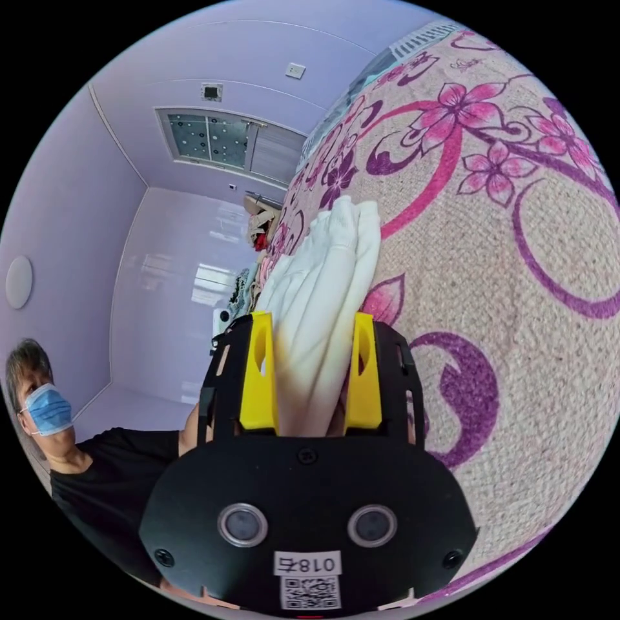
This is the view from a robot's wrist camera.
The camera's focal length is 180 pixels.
How far does the surface at (159, 342) sit from the surface at (186, 367)?
21.6 in
Estimate the camera's range to the surface at (385, 188).
Estimated at 5.8 in.
depth of the surface at (159, 342)
80.6 in from the camera.
Tell me how far into the scene the surface at (226, 264) sits, measured from the camera.
The surface at (226, 264) sits about 90.6 in away.
Looking at this photo, would you say the surface at (229, 453) is nearer to the camera than the surface at (186, 367)? Write 1 for yes and 0 for no.
1
